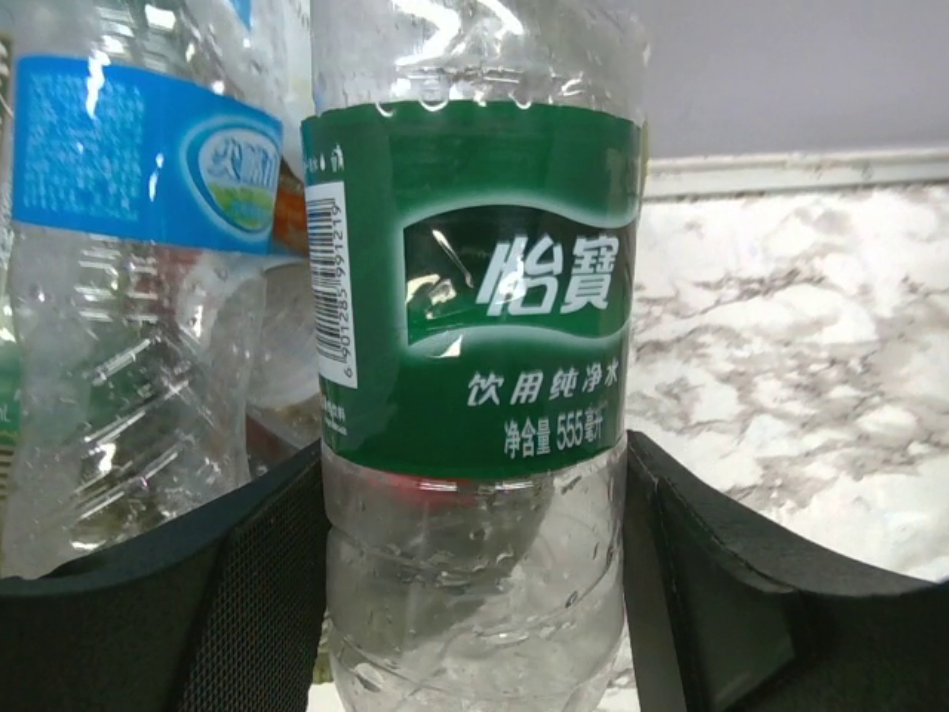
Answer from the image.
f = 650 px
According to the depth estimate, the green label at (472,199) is 9.3 centimetres from the camera.
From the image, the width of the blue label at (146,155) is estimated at 4.2 centimetres.
